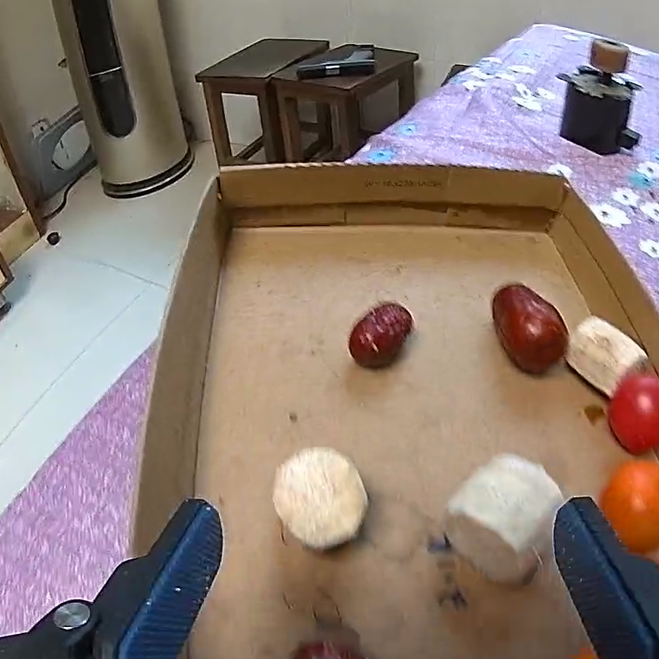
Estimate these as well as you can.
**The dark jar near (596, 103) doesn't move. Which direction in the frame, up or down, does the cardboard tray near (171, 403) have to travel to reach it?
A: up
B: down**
A

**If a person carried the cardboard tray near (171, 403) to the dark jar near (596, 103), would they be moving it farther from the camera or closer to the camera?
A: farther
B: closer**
A

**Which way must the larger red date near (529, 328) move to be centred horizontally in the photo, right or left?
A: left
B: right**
A

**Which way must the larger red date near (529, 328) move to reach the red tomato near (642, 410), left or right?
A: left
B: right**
B

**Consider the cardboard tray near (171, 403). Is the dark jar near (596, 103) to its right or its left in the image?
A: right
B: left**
A

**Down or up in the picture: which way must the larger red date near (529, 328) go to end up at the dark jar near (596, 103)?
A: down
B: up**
B

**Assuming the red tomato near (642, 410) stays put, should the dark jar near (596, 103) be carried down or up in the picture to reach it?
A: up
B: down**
B

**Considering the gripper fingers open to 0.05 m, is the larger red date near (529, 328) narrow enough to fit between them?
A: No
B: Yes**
B

